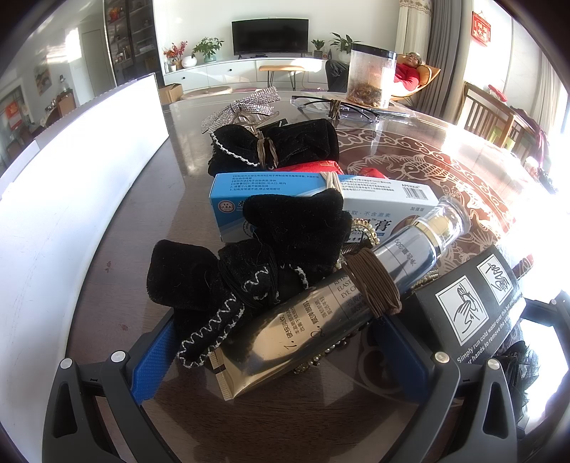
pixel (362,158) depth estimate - 7 in.
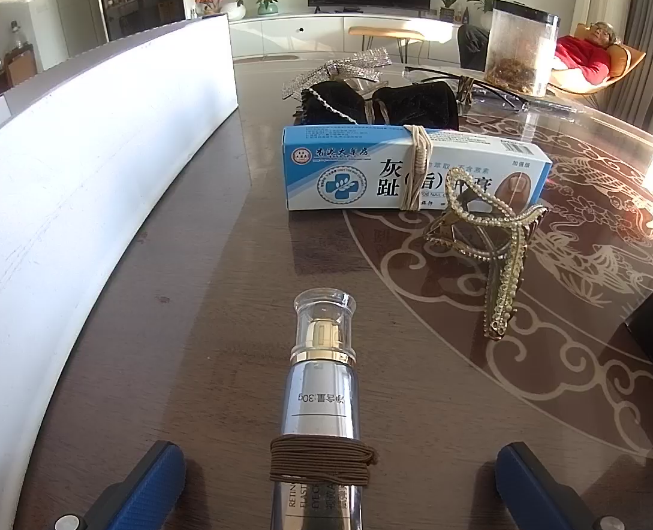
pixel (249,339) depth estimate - 5 in.
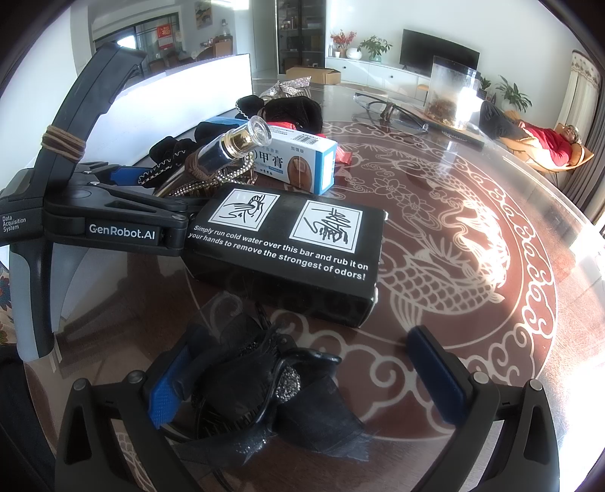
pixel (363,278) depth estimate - 4 in.
